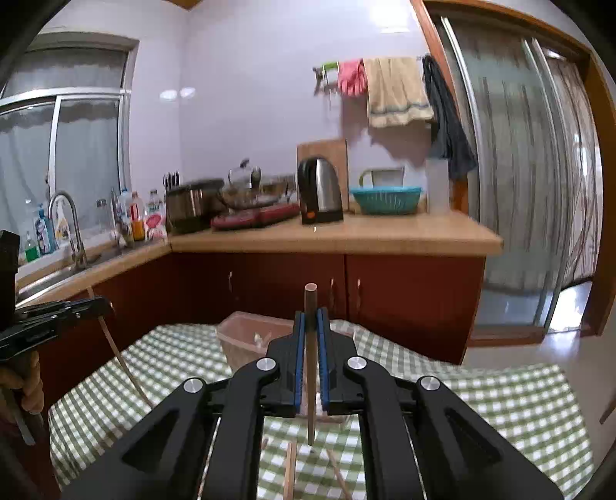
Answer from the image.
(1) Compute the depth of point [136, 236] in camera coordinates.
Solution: Point [136, 236] sits about 103.1 cm away.
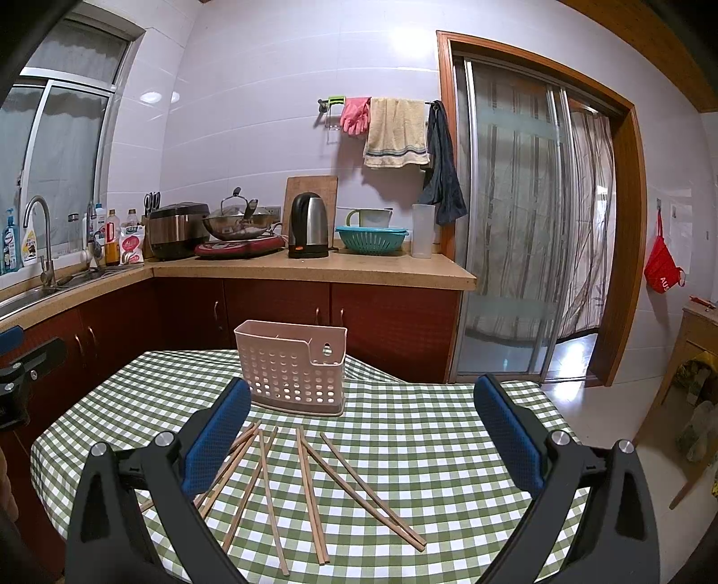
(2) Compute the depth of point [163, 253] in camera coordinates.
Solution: Point [163, 253] sits about 92.9 cm away.
